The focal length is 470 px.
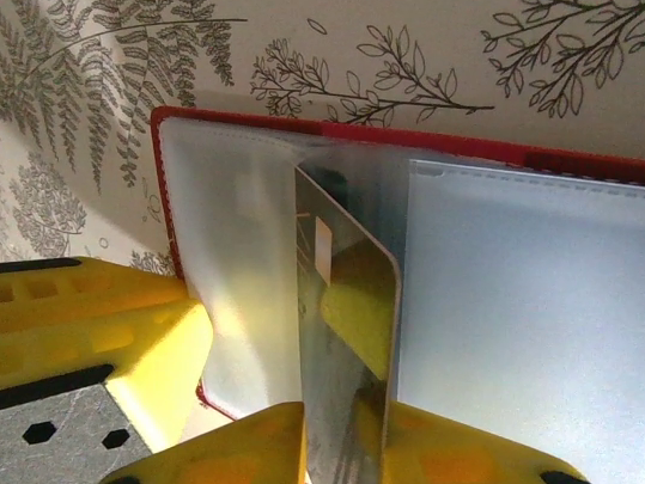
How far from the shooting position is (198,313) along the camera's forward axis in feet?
0.449

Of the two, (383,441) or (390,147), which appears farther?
(390,147)

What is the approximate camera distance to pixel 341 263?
0.281 feet

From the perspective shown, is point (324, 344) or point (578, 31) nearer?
point (578, 31)

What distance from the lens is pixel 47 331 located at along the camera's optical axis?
11.4cm

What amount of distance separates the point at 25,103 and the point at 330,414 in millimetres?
181

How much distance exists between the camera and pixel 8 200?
0.236 m

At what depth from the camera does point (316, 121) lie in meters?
0.108

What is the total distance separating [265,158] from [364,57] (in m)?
0.033

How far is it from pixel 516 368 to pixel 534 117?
4.6cm

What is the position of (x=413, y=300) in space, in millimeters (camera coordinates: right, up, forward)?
(19, -12, 97)

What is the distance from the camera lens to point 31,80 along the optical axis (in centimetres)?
18.5

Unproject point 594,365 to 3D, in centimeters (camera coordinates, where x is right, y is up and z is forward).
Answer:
(4.7, -2.1, 7.9)

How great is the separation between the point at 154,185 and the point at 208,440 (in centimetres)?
10.1

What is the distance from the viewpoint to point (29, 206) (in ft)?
0.729

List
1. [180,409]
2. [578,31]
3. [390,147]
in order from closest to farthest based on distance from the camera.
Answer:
[578,31]
[390,147]
[180,409]

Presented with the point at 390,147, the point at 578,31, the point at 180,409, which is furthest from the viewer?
the point at 180,409

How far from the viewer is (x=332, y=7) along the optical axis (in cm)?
9.7

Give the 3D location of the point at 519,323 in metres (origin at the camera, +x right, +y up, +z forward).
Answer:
(0.036, -0.015, 0.085)

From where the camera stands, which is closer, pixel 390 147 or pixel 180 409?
pixel 390 147

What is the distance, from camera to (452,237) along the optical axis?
0.088 metres

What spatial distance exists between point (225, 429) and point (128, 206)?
113 millimetres

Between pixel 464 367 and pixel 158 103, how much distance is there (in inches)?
4.46
